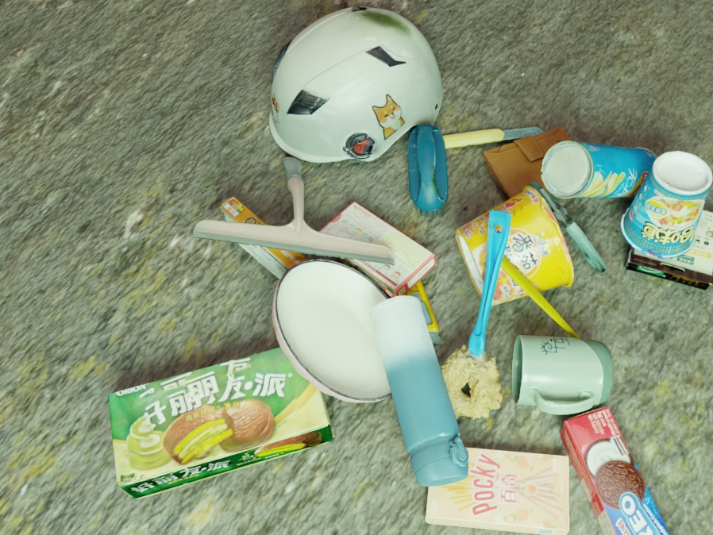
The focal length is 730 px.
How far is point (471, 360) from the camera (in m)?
0.82
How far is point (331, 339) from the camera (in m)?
0.85
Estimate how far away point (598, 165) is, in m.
0.91
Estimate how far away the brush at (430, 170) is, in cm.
102.7
